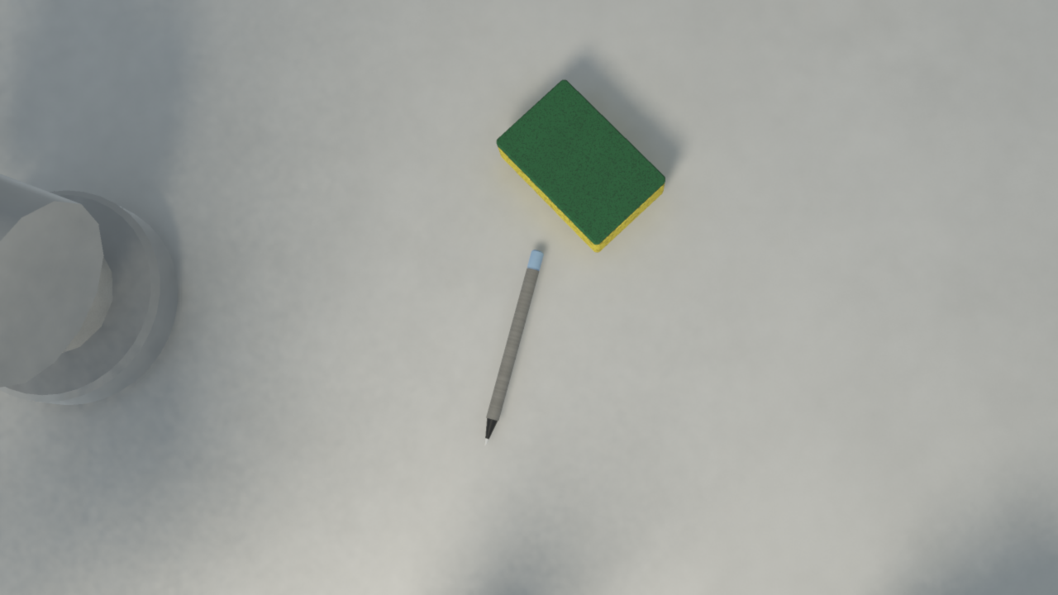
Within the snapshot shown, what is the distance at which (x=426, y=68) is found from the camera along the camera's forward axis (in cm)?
68.2

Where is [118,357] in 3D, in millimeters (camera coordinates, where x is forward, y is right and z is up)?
(627, -256, -37)

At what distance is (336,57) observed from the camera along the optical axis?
68.8 centimetres

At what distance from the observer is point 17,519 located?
0.650 meters

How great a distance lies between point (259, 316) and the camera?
2.168 feet

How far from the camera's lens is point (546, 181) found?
0.631m

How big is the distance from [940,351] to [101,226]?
53.5 centimetres

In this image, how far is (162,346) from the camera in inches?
25.84

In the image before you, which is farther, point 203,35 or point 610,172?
point 203,35

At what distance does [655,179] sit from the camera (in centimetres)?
62.6

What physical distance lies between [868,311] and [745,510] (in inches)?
5.75

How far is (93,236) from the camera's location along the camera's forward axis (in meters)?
0.559

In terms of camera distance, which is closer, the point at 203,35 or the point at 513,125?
the point at 513,125

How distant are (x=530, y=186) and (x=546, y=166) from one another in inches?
1.14

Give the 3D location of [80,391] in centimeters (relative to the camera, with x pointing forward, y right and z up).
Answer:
(62.7, -28.0, -5.9)

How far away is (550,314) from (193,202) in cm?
25.4

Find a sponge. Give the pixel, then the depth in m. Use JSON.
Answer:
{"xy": [581, 165], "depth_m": 0.631}
